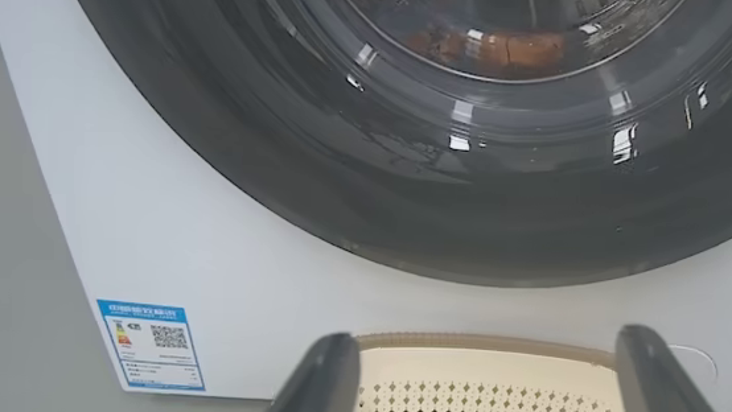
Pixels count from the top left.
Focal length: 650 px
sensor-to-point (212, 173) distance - 442 mm.
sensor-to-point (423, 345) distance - 492 mm.
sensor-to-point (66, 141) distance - 444 mm.
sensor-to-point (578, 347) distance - 484 mm.
